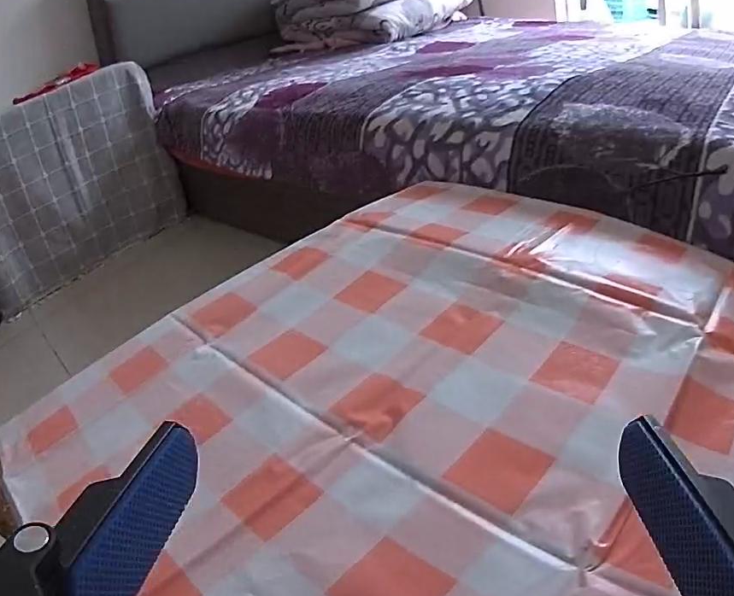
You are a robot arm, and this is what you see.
Q1. So how far away from us is the orange-and-white checked tablecloth located at (x=419, y=399) in this picture?
A. 2.9 in
B. 9.0 in
C. 15.8 in
D. 5.1 in
A1. C.

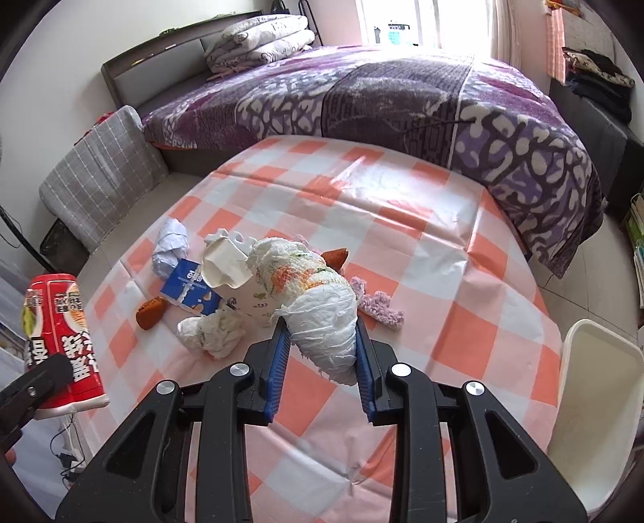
Q2. So how far away from us is the crumpled bluish paper located at (x=172, y=246) in this picture?
A. 37.4 in
B. 69.6 in
C. 20.1 in
D. 10.8 in
A2. D.

